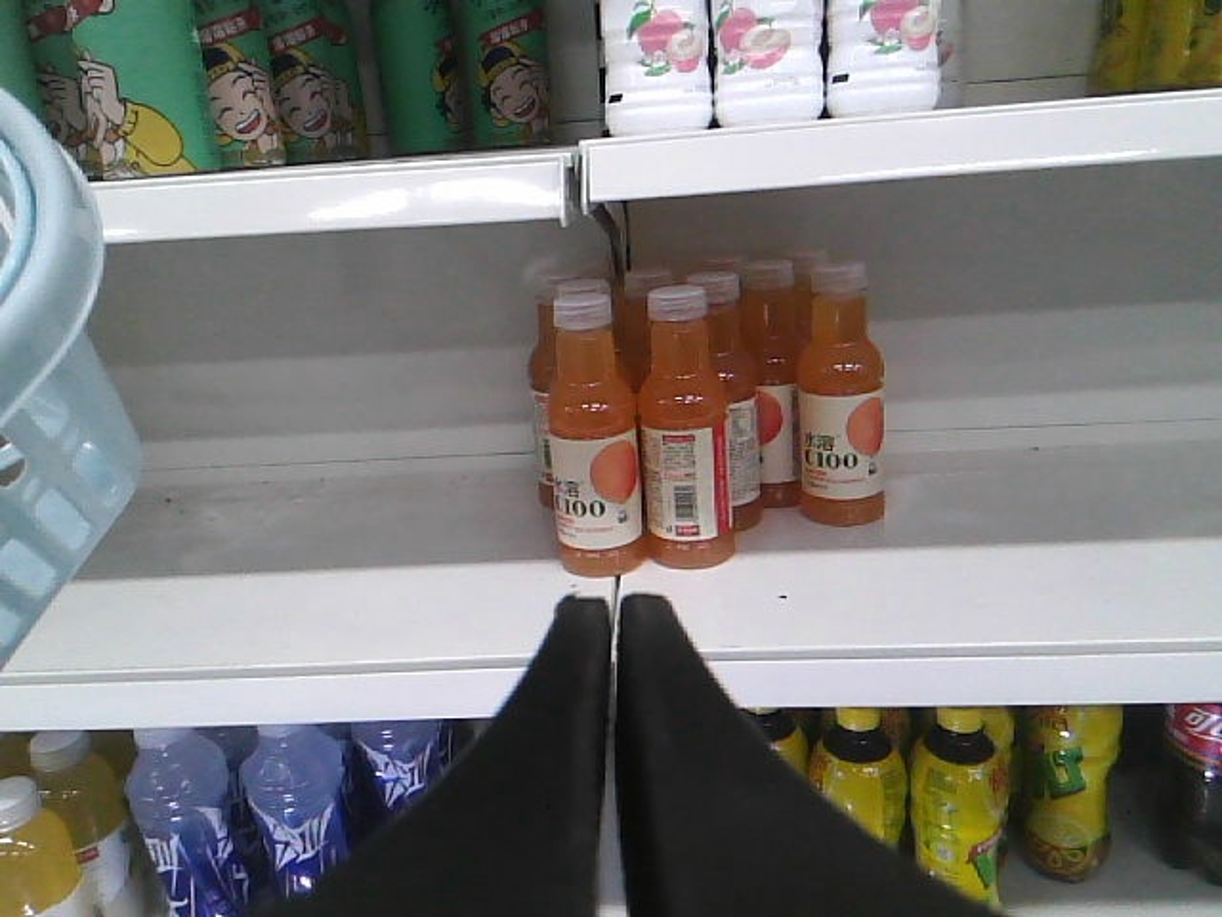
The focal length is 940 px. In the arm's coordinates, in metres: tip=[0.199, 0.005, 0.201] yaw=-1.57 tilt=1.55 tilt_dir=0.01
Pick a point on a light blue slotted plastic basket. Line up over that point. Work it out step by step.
Light blue slotted plastic basket: at (69, 447)
Going straight down, the gripper lands: below the picture
Error right in the picture ≈ -0.132 m
Error up in the picture ≈ 0.115 m
Picture right, in the arm's axes = (cos(yaw), sin(yaw)) = (cos(-1.57), sin(-1.57)) = (0.001, -1.000)
Picture up, in the arm's axes = (-sin(yaw), cos(yaw)) = (1.000, 0.001)
Move = error right · picture right + error up · picture up = -0.132 · (0.001, -1.000) + 0.115 · (1.000, 0.001) = (0.115, 0.132) m
Goal = tip + move = (0.199, 0.005) + (0.115, 0.132) = (0.314, 0.137) m
Length of the move = √(0.115² + 0.132²) = 0.175 m
Lined up before moving (within 0.02 m)? 0.175 ≥ 0.02, so no
